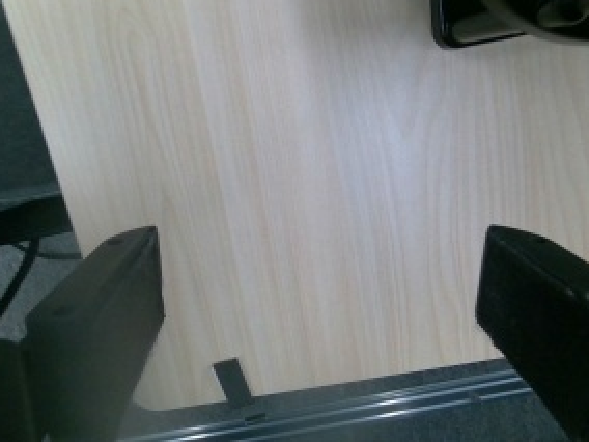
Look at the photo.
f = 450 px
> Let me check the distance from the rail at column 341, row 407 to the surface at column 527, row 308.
Around 119 cm.
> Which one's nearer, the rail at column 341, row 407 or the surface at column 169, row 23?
The surface at column 169, row 23 sits closer.
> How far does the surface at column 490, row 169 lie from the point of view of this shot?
It's roughly 32 cm from the lens.
